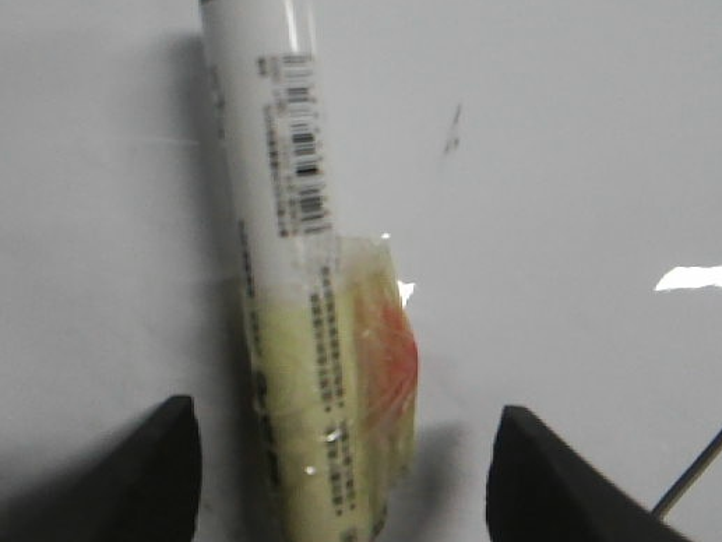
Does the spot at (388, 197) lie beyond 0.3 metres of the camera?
nope
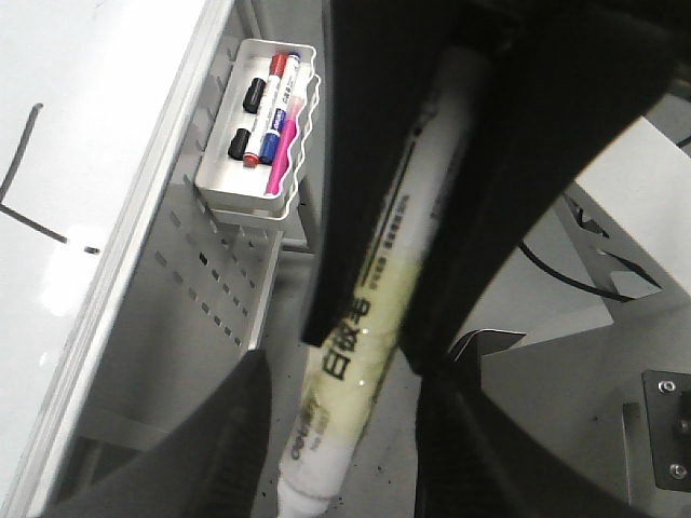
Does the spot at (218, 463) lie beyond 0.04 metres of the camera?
yep
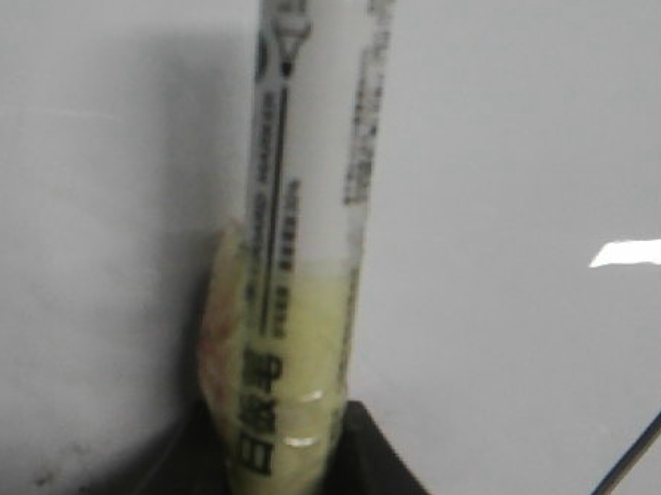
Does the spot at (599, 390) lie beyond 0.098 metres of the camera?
yep
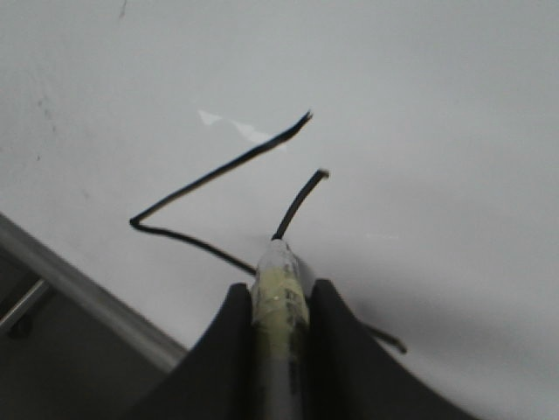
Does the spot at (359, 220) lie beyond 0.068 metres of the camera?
yep
